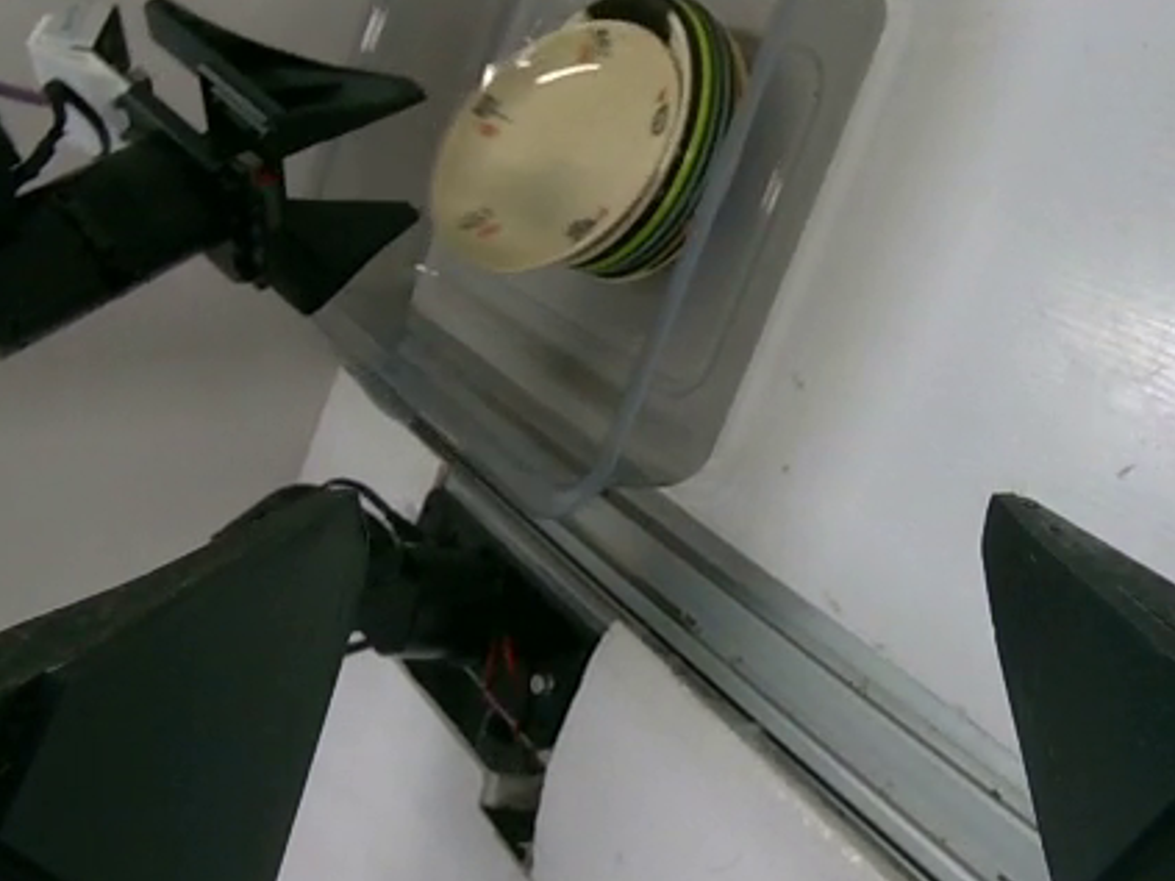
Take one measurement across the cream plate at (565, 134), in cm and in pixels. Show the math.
Actual span ~ 14.8 cm
Edge pixels: (469, 257), (646, 32)
Span in the image = sqrt((646 - 469)**2 + (257 - 32)**2) = 286 px
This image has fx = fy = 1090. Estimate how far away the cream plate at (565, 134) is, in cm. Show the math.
Depth = focal length * actual span / span in the image = 1090 * 14.8 / 286 = 56.4 cm
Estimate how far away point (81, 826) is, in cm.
8.4
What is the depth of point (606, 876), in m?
0.52
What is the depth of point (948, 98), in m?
0.47
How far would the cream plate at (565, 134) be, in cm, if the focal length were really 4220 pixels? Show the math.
Depth = focal length * actual span / span in the image = 4220 * 14.8 / 286 = 218.4 cm
